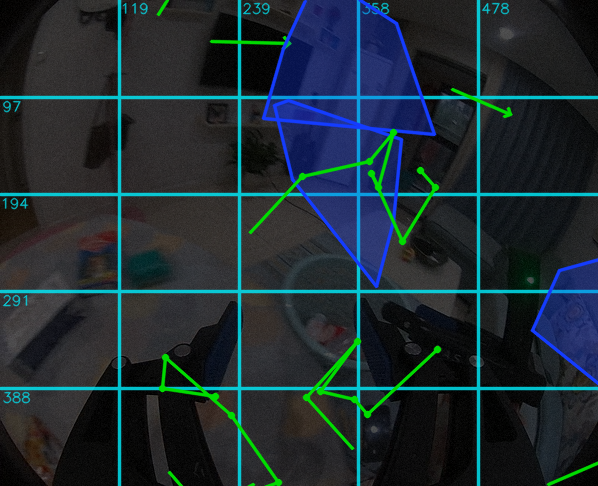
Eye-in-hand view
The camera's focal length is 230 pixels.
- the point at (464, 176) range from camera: 2.01 metres
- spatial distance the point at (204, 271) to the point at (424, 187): 4.26 metres
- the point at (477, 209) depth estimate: 2.02 metres
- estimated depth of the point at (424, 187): 3.62 metres
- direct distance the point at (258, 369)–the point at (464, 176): 2.78 metres
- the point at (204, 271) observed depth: 0.26 metres
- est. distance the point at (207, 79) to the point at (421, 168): 3.76 metres
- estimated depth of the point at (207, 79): 1.23 metres
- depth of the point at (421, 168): 3.62 metres
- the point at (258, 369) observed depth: 0.19 metres
